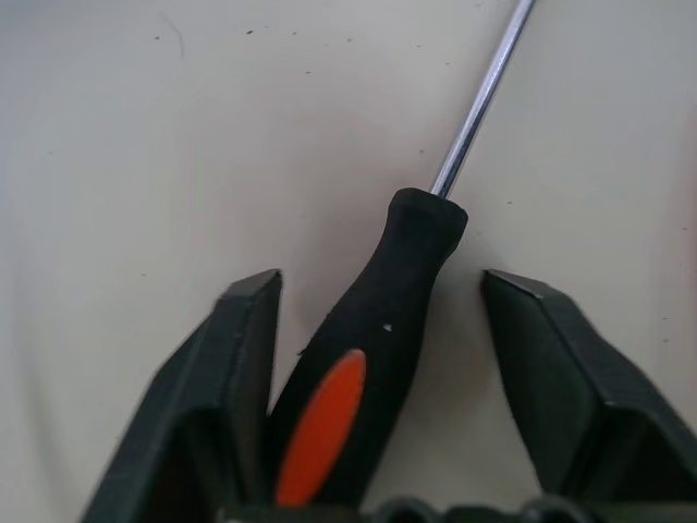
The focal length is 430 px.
Depth estimate for the spot at <314, 179>, please. Measure in inches. Roughly 4 inches
What is the depth value of the spot at <256, 206> in inches? Roughly 4 inches
Can you tell how far the spot at <349, 138> is from the camera in inches? Roughly 5 inches
What is the direct line distance between the spot at <264, 476> and the spot at <314, 179> in inches? Roughly 3 inches
What's the range from the camera to the spot at <420, 207> in inches? Roughly 4 inches
Who's farther from the camera here, the spot at <454, 283> or the spot at <264, 476>? The spot at <454, 283>
Give me the range from the camera to the spot at <581, 319>. Measure in inches. Roughly 3 inches
